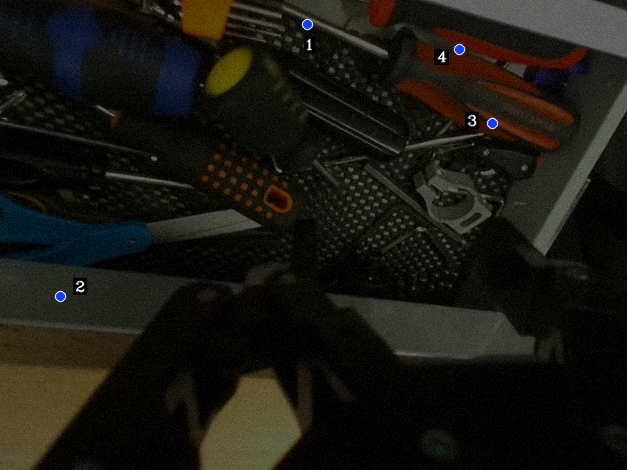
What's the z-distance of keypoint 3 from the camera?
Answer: It's roughly 24.3 centimetres from the lens.
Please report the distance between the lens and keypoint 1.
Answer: It's about 23.3 centimetres away.
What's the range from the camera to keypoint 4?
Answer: Roughly 22.5 centimetres from the viewpoint.
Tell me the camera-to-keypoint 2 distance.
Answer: Approximately 21.3 centimetres.
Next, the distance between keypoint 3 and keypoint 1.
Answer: They're about 10.6 centimetres apart.
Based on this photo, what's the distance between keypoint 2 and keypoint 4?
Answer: Estimated: 21.5 centimetres.
